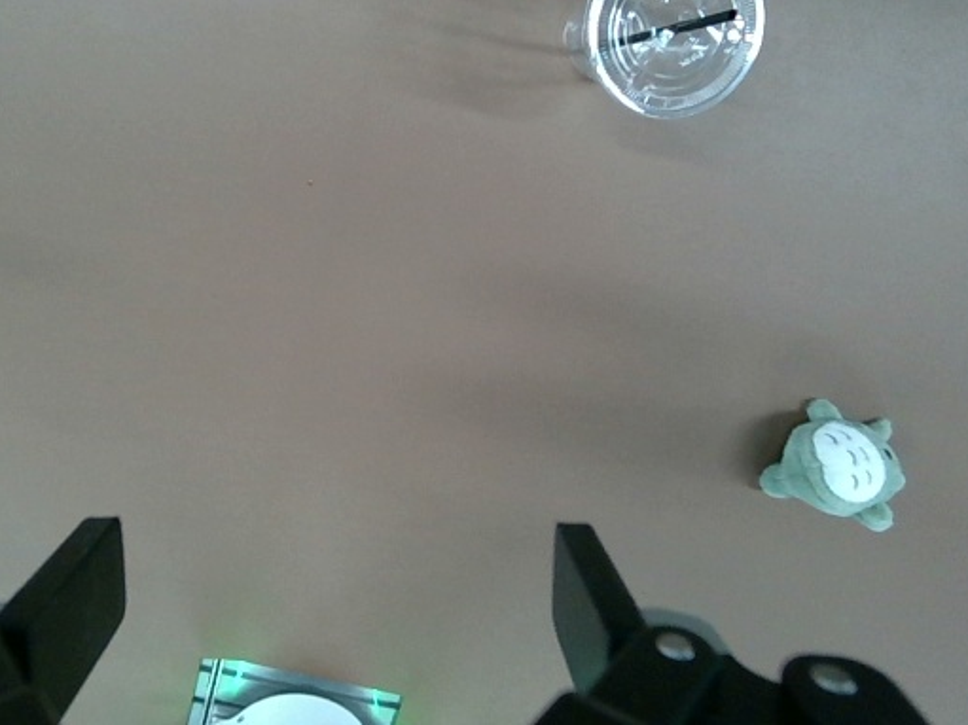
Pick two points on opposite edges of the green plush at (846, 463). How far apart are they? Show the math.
Actual size ~ 10.1 cm
Opposite edges: (786, 443), (905, 483)
Size in the image = sqrt((905 - 786)**2 + (483 - 443)**2) = 126 px
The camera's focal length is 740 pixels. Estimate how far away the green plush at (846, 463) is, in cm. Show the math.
Depth = focal length * actual size / size in the image = 740 * 10.1 / 126 = 59.3 cm
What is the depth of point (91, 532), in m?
0.14
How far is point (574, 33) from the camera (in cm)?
54.0
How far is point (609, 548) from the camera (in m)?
0.67
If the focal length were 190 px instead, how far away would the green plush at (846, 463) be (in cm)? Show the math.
Depth = focal length * actual size / size in the image = 190 * 10.1 / 126 = 15.2 cm
